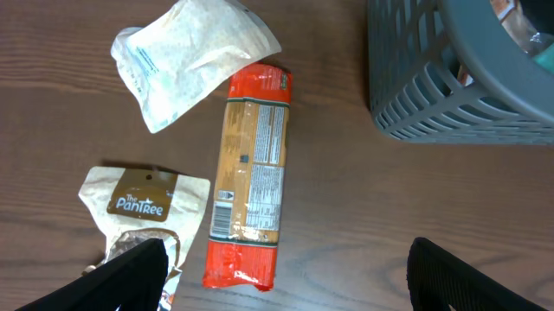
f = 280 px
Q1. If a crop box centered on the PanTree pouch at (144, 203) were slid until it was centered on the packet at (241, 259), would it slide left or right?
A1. Right.

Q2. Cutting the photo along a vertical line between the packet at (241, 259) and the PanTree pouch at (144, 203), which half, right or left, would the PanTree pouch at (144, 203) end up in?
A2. Left.

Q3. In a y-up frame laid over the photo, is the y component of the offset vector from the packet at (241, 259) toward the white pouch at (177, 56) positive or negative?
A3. Positive.

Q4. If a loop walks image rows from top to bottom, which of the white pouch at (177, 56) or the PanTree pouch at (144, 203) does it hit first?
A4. The white pouch.

